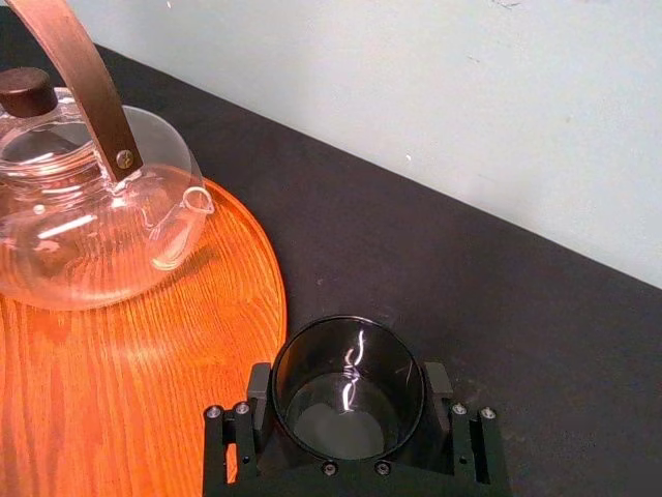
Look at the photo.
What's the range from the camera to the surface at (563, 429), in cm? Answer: 21.5
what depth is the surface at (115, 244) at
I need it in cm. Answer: 22.4
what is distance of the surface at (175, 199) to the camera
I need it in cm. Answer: 23.9
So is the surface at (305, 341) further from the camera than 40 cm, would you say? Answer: no
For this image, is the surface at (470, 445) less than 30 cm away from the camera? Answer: yes
